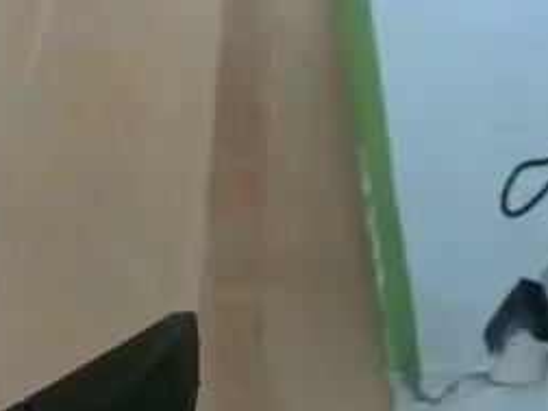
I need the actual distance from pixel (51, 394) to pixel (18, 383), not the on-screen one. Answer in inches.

About 1.8 in.

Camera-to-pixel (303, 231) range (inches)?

About 4.9 in.

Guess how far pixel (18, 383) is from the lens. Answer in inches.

About 4.6 in.

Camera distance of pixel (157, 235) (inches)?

About 4.7 in.

